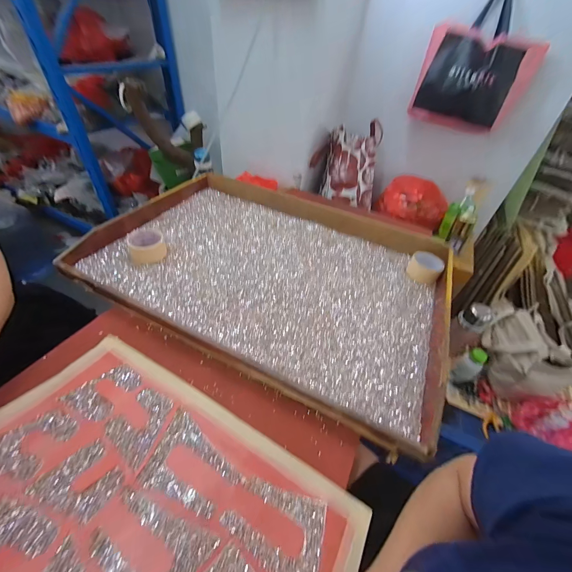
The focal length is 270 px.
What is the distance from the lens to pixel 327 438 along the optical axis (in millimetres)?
470

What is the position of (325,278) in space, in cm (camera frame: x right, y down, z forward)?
(10.8, -2.2, 74.4)

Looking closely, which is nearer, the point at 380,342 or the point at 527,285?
the point at 380,342

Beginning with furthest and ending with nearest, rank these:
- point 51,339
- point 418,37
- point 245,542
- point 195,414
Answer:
point 418,37, point 51,339, point 195,414, point 245,542

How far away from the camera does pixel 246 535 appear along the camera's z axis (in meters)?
0.369

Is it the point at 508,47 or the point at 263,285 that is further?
the point at 508,47

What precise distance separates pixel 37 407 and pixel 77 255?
400mm

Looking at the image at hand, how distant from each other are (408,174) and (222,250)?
971 mm

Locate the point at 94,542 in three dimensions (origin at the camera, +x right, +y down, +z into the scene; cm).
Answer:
(-24.8, 33.3, 35.0)

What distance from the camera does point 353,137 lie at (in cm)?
104.1

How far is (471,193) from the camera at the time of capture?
1.040 meters

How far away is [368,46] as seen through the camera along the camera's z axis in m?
1.088

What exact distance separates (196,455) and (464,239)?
1.093 meters

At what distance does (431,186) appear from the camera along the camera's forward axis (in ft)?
3.810

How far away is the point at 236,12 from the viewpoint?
86.5 centimetres

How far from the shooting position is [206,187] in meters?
1.044

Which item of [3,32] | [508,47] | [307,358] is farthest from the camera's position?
[3,32]

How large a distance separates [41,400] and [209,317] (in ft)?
1.027

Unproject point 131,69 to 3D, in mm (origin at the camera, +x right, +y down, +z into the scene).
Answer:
(-748, -1050, 1305)

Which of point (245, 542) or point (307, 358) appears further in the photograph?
point (307, 358)

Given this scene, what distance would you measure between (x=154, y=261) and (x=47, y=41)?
0.957m

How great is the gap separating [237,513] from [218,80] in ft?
4.393

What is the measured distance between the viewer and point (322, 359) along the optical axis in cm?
56.9
